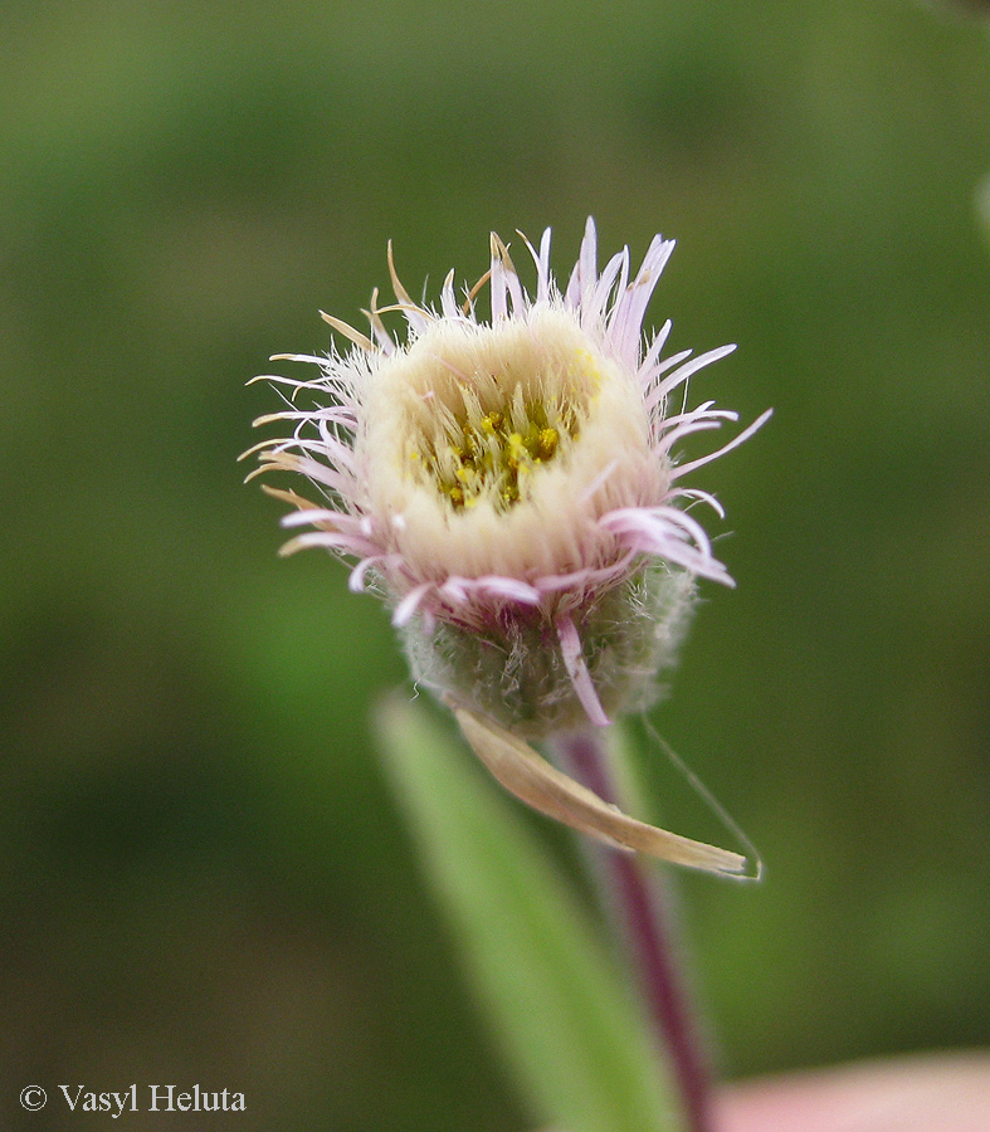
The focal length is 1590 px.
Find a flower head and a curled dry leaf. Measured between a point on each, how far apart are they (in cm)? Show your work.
Flower head: pixel (517, 502), depth ≈ 4.4 cm
Curled dry leaf: pixel (584, 801), depth ≈ 4.4 cm
Difference in the image plane ≈ 0.8 cm
Depth difference = 4.4 - 4.4 = 0.0 cm
Total distance = √(difference in the image plane² + depth difference²) = √(0.8² + 0.0²) = 0.8 cm
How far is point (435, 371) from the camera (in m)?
0.047
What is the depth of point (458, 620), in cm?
4.6
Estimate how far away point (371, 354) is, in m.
0.047
